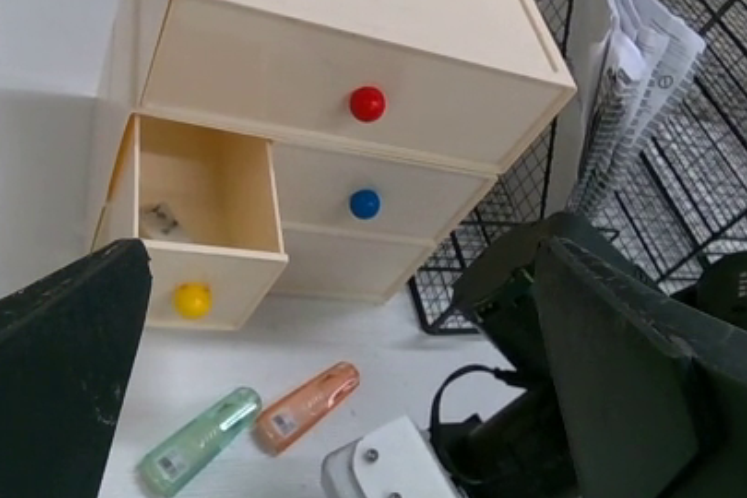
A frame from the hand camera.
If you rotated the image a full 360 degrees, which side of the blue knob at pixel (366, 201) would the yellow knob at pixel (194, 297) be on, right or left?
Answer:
left
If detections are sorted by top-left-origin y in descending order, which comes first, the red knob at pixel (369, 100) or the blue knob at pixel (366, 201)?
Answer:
the blue knob
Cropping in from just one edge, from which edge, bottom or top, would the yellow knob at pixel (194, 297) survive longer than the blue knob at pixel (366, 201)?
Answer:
top
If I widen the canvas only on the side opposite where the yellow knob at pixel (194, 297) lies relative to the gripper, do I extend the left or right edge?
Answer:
right
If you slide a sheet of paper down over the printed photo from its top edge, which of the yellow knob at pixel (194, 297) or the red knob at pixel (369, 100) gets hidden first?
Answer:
the red knob
